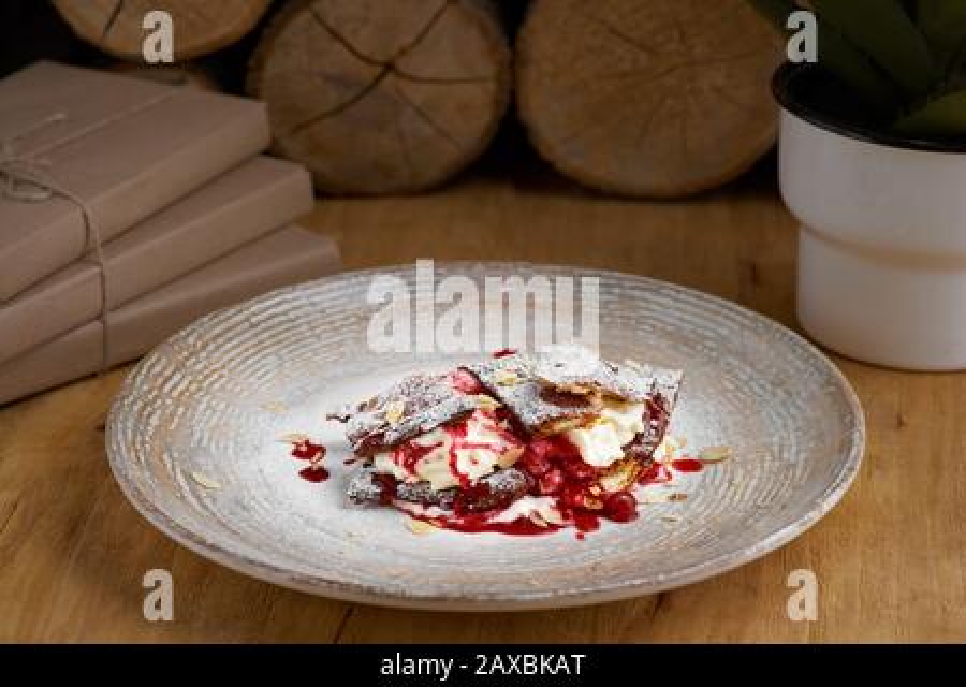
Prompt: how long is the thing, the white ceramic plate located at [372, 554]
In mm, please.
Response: About 283 mm.

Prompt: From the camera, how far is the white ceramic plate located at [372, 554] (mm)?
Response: Estimated at 1000 mm.

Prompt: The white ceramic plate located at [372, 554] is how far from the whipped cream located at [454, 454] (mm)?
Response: Around 54 mm, point to point.

